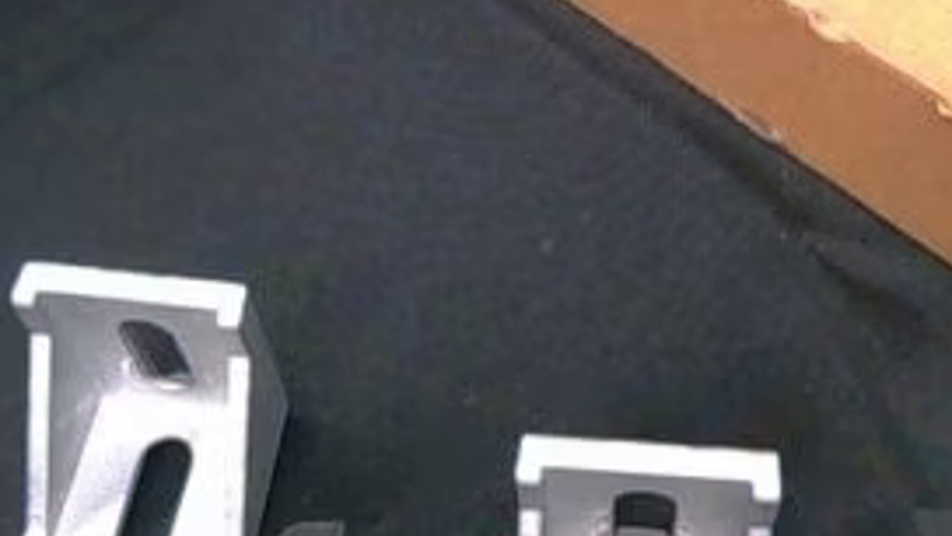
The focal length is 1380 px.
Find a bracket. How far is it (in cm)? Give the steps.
Position in the image: (155, 394)
Opposite edges: (31, 440), (271, 465)
Size in pixels = √((271 - 31)² + (465 - 440)²) = 241 px
Real size ≈ 3.7 cm
Distance = focal length · real size / size in pixels = 1380 · 3.7 / 241 = 21.2 cm
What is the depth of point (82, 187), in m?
0.264
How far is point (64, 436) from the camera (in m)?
0.216
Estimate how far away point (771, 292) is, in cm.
24.6
